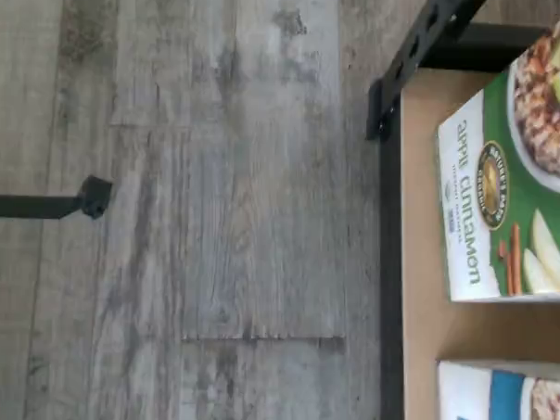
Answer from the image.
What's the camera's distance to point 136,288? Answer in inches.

17.8 in, roughly.

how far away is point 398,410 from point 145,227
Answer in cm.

I get 24.3 cm.

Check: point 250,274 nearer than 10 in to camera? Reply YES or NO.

NO.

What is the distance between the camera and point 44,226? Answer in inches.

About 18.1 in.

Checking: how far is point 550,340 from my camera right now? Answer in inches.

Around 15.1 in.

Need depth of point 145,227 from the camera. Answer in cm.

I'd say 46.4 cm.

